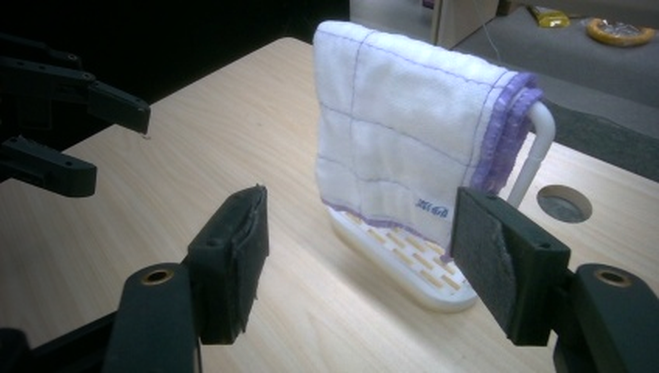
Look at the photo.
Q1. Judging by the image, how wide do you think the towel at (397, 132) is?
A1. 125 mm

